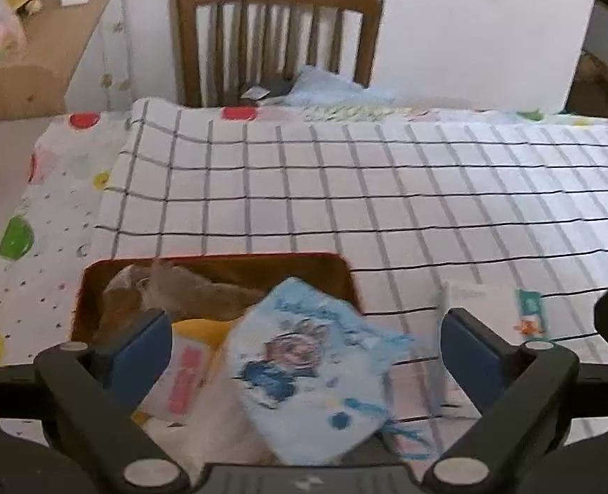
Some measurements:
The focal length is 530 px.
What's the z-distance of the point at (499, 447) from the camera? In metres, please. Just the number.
0.065
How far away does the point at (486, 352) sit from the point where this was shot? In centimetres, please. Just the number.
11.8
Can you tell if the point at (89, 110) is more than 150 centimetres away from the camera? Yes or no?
No
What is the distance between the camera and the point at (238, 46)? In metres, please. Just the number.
1.136
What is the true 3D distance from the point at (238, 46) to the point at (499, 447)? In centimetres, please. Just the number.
118.8
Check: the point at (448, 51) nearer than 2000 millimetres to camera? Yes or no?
Yes
